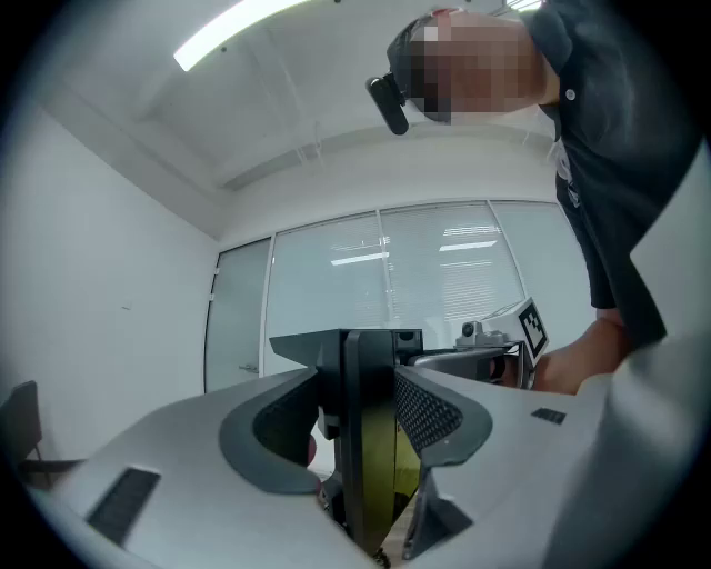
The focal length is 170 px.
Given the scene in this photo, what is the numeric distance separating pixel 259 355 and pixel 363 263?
3.892 feet

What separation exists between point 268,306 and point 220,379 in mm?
1028

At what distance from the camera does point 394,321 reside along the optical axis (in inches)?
43.96

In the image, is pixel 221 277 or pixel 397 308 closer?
pixel 397 308

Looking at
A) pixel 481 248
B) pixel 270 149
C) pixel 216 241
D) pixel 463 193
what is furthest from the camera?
pixel 216 241

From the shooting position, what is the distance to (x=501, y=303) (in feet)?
3.130

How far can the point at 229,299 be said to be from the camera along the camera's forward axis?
62.53 inches

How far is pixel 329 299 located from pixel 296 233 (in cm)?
78.9

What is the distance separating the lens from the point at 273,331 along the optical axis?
1.336m

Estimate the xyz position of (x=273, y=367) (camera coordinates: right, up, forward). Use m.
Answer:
(-0.680, -0.677, 1.243)

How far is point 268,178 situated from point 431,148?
221.9 cm

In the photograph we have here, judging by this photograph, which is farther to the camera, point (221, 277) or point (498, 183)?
point (221, 277)

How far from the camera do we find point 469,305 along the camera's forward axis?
1019 mm

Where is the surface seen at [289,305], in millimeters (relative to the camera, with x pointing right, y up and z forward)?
(-561, -158, 1368)

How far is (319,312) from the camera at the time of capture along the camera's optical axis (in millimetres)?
1284

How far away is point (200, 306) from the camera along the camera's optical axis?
1.546m

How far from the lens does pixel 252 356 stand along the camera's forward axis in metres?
1.331

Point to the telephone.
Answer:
[363, 378]
